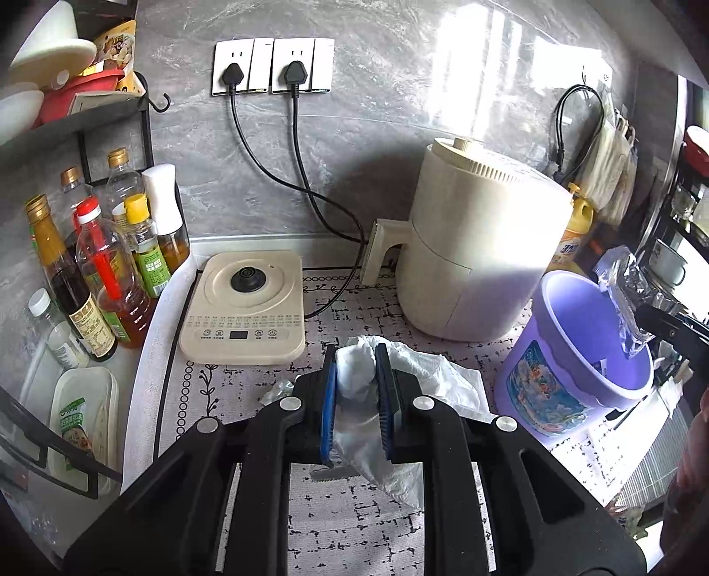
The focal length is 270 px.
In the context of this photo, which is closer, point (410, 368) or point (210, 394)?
point (410, 368)

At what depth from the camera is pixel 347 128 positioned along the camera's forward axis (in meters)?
0.371

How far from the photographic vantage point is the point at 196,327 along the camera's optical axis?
0.316 metres

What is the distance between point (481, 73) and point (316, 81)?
0.922 ft

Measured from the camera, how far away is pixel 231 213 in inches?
16.61

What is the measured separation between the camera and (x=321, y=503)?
201 millimetres

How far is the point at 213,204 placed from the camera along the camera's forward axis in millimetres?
404

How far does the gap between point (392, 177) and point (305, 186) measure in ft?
0.482

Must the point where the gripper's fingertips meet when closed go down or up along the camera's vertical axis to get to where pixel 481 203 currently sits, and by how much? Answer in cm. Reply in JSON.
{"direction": "up", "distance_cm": 11.9}

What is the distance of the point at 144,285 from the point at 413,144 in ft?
1.542

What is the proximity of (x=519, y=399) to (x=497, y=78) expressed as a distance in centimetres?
50.5

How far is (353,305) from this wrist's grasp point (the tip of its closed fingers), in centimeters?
29.5

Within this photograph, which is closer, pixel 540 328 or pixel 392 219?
pixel 540 328

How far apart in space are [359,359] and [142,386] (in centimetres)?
29.7

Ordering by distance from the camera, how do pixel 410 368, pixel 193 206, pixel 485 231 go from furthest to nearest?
1. pixel 193 206
2. pixel 485 231
3. pixel 410 368

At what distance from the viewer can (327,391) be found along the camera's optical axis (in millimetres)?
87

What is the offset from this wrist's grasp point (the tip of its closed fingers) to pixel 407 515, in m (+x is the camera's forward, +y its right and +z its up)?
(0.063, 0.053, -0.195)

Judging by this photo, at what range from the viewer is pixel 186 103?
284mm

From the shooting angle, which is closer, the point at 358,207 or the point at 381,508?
the point at 381,508

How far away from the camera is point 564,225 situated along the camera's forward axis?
10.58 inches

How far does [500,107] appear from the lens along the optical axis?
0.368m

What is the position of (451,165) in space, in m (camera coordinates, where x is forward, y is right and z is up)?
(0.266, 0.107, 0.130)

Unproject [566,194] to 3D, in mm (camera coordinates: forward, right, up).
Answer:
(248, 263, 111)

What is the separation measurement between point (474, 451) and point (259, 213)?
0.452m

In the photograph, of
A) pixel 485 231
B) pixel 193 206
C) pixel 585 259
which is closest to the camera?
pixel 485 231

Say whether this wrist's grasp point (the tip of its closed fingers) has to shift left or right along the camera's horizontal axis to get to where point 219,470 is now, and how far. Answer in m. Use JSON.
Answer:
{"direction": "left", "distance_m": 0.035}

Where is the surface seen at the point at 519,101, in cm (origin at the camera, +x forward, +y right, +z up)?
(35.8, 31.2, 34.4)
